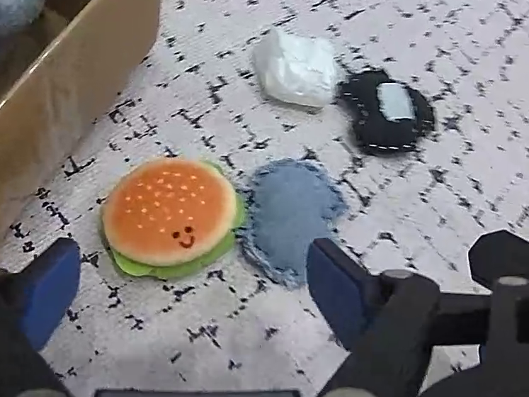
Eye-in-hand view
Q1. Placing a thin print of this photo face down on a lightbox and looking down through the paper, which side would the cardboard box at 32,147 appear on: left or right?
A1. right

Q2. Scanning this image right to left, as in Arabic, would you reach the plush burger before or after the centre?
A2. after

